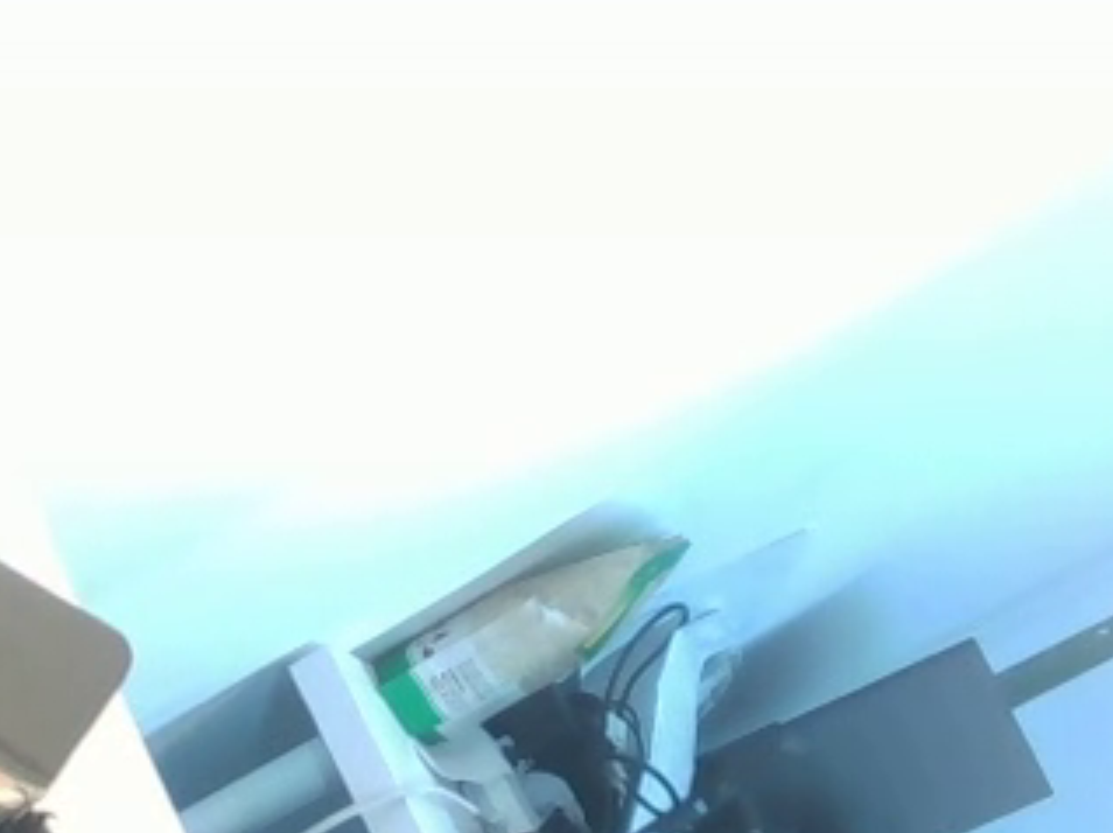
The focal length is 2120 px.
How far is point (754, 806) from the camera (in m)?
2.119
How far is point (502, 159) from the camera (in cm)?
95.8
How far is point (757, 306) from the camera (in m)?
1.250
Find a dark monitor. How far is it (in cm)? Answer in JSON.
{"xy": [911, 761], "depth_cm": 210.7}
